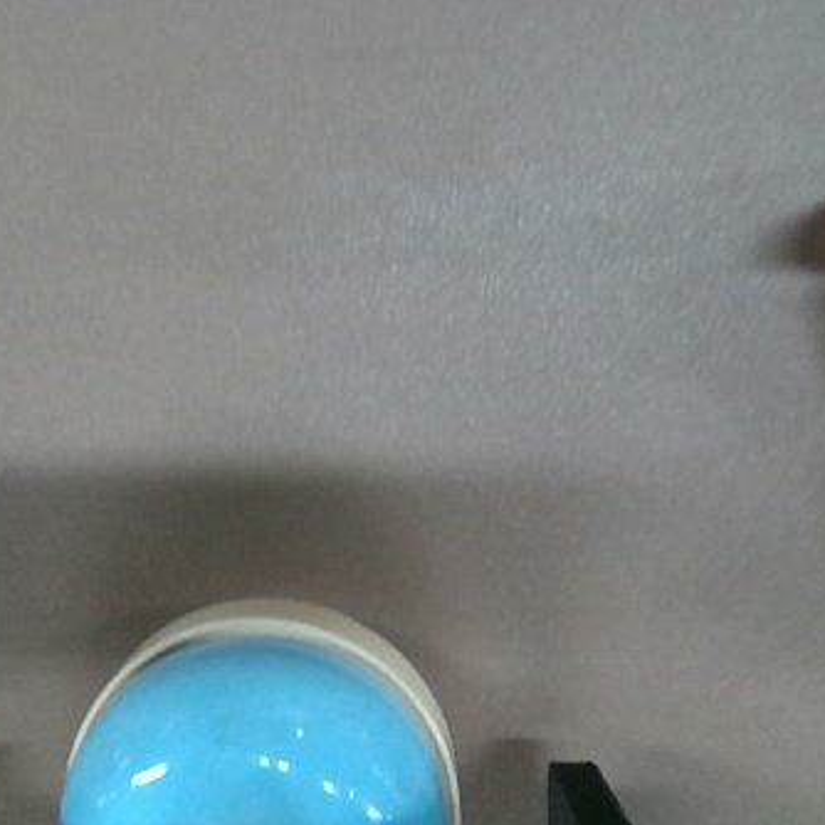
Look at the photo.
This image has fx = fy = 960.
The blue bell near (265,816) sits 3.7 cm from the gripper's fingertips.
